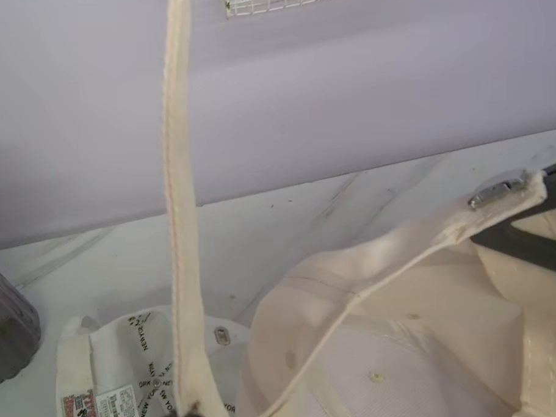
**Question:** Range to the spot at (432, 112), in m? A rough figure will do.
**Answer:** Along the camera's viewing axis, the spot at (432, 112) is 0.68 m out.

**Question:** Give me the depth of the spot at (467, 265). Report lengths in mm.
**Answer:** The depth of the spot at (467, 265) is 229 mm.

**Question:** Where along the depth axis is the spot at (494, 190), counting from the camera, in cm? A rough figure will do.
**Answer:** The spot at (494, 190) is at a depth of 20 cm.

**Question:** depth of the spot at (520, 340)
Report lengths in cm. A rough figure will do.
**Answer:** The depth of the spot at (520, 340) is 23 cm.

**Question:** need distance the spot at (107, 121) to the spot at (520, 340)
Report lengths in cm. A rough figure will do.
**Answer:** The spot at (520, 340) lies at a distance from the spot at (107, 121) of about 47 cm.

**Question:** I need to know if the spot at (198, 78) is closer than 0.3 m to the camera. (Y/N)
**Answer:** N

